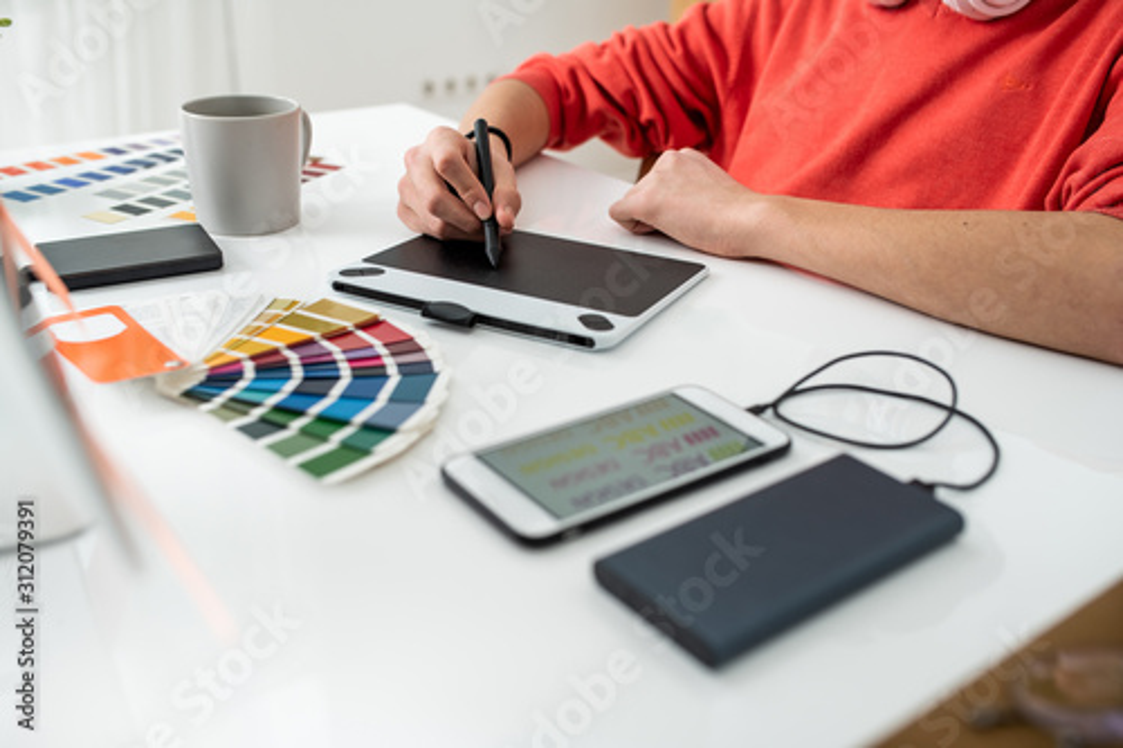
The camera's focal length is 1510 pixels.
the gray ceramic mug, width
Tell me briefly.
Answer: 78 mm or so.
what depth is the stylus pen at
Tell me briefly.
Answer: About 1016 mm.
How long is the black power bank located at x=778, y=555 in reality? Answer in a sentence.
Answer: It comes to about 147 mm.
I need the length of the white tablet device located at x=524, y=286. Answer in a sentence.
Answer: I'd guess 212 mm.
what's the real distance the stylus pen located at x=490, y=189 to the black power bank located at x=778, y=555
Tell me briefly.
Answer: Roughly 423 mm.
